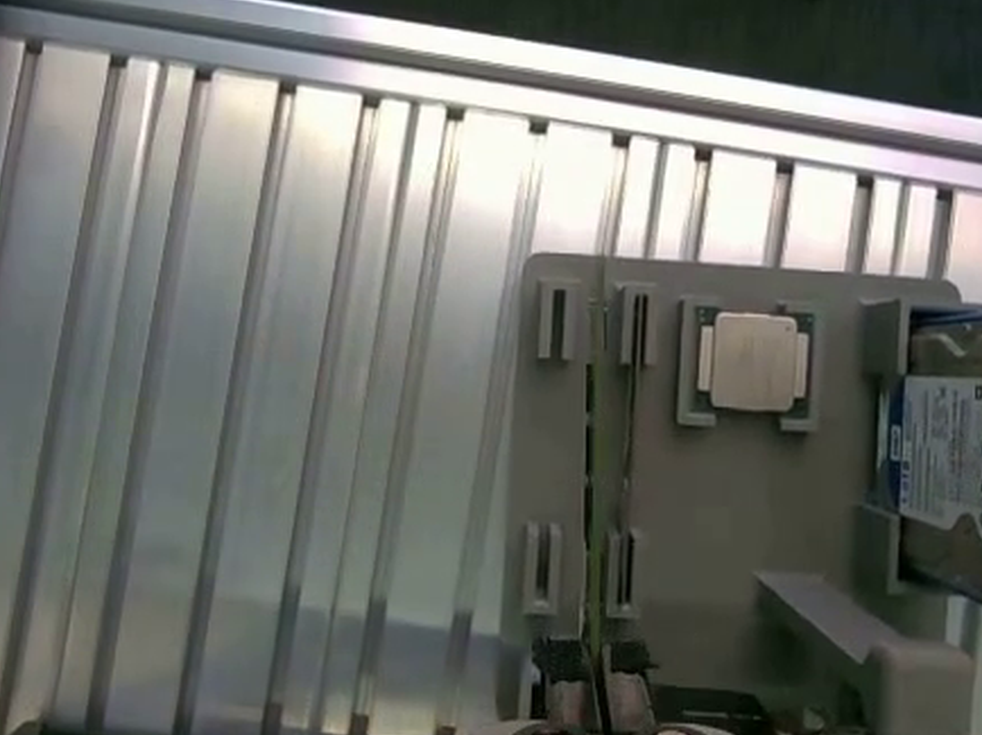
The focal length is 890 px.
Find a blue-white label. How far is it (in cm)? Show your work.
Position in the image: (953, 428)
Endpoints: (953, 378), (953, 525)
Size in pixels = 525 − 378 = 147 px
Physical size ≈ 5.6 cm
Distance = focal length × physical size / size in pixels = 890 × 5.6 / 147 = 33.9 cm
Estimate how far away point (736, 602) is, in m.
0.408
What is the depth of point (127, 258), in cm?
41.0
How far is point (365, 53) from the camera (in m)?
0.422
